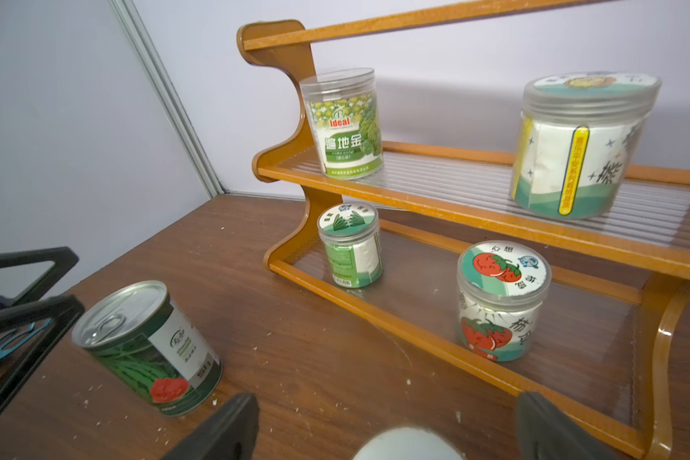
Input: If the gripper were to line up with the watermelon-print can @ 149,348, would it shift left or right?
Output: Left.
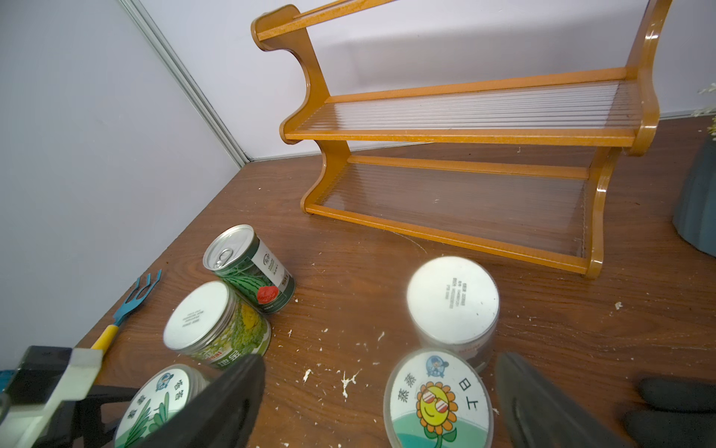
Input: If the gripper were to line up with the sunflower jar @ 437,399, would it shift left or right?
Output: Right.
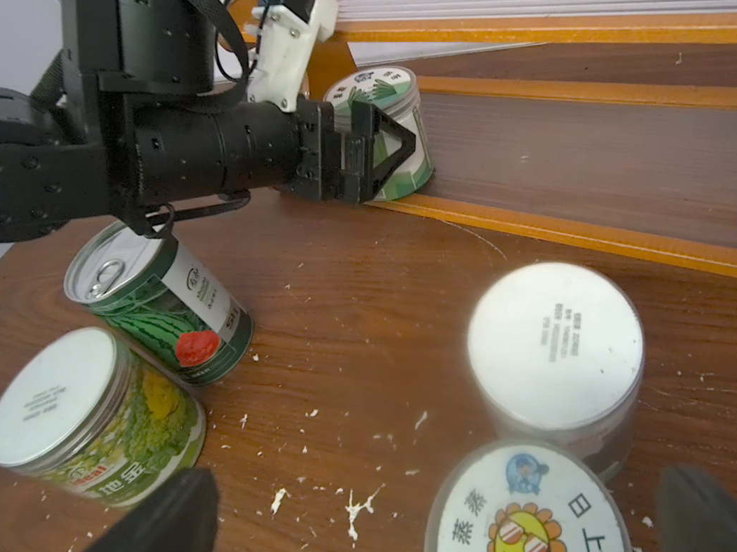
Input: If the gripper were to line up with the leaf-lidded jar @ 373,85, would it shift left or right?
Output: Left.
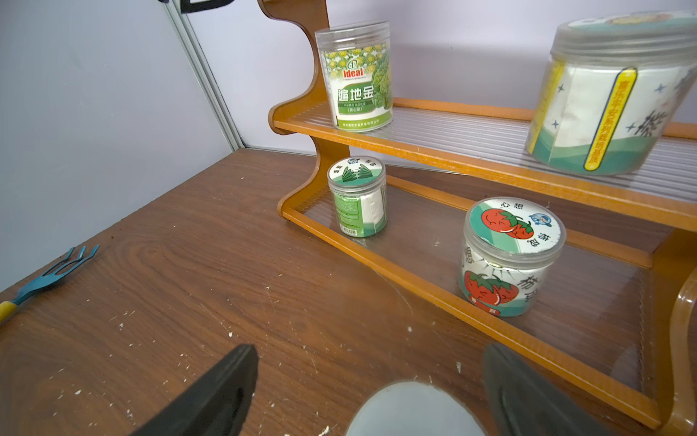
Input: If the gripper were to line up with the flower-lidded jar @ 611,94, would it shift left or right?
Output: Right.
